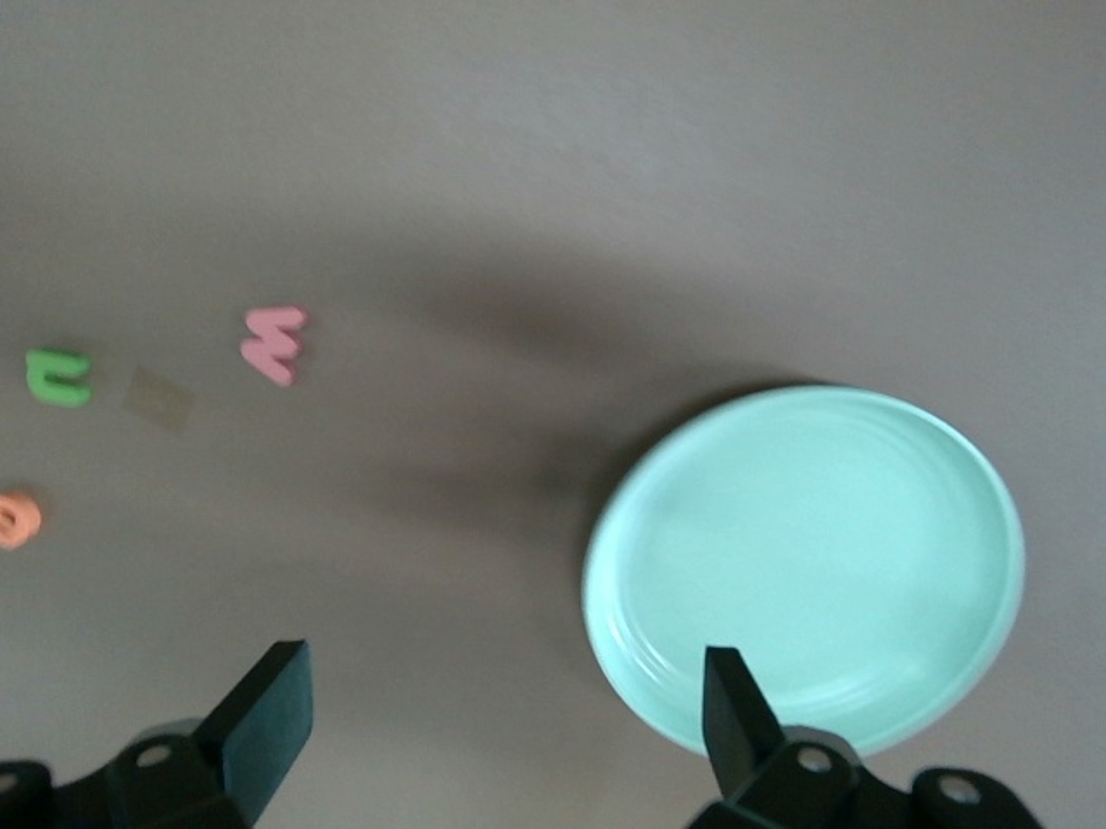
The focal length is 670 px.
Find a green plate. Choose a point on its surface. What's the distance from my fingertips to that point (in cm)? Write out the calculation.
Where the fingertips would meet: pixel (513, 660), depth ≈ 16.4 cm
Green plate: pixel (802, 570), depth ≈ 32.5 cm
Ahead = object depth − fingertip depth = 32.5 − 16.4 = 16.1 cm
Right of the fingertips ≈ 13.0 cm
Down from the fingertips ≈ 1.5 cm
Straight-line distance = √(ahead² + right² + down²) = √(16.1² + 13.0² + 1.5²) = 20.7 cm
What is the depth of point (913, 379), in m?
0.301
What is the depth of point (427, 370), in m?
0.307
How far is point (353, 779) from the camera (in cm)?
37.8
